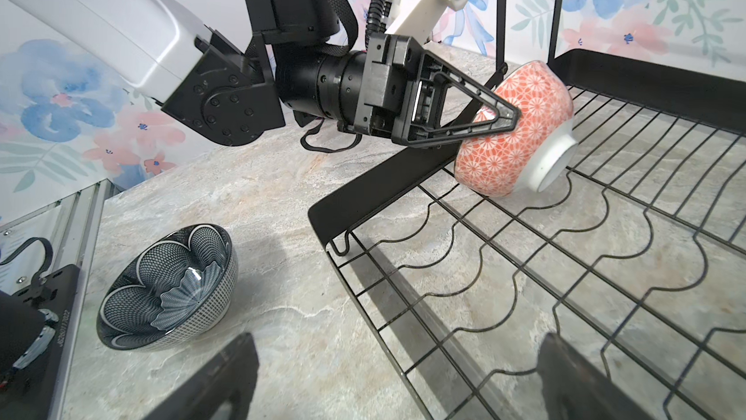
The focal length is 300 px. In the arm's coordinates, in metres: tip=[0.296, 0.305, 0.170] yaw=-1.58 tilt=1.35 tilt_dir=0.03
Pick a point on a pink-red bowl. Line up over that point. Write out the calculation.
Pink-red bowl: at (524, 147)
Spot straight below the gripper: below the image
Gap right in the image ≈ 0.084 m
Gap up in the image ≈ 0.143 m
Image right, in the arm's axes = (cos(yaw), sin(yaw)) = (cos(-1.58), sin(-1.58)) = (-0.009, -1.000)
Image up, in the arm's axes = (-sin(yaw), cos(yaw)) = (1.000, -0.009)
Move = gap right × image right + gap up × image up = 0.084 × (-0.009, -1.000) + 0.143 × (1.000, -0.009) = (0.142, -0.085) m
Goal = tip + move = (0.296, 0.305) + (0.142, -0.085) = (0.438, 0.220) m
Distance to move = √(0.142² + (-0.085)²) = 0.165 m
Lined up before moving (within 0.02 m)? 0.165 ≥ 0.02, so no
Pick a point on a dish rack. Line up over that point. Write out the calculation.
Dish rack: at (684, 88)
Spot straight below the gripper: below the image
Gap right in the image ≈ 0.292 m
Gap up in the image ≈ 0.268 m
Image right, in the arm's axes = (cos(yaw), sin(yaw)) = (cos(-1.58), sin(-1.58)) = (-0.009, -1.000)
Image up, in the arm's axes = (-sin(yaw), cos(yaw)) = (1.000, -0.009)
Move = gap right × image right + gap up × image up = 0.292 × (-0.009, -1.000) + 0.268 × (1.000, -0.009) = (0.265, -0.294) m
Goal = tip + move = (0.296, 0.305) + (0.265, -0.294) = (0.561, 0.011) m
Distance to move = √(0.265² + (-0.294)²) = 0.396 m
Lined up before moving (within 0.02 m)? 0.396 ≥ 0.02, so no
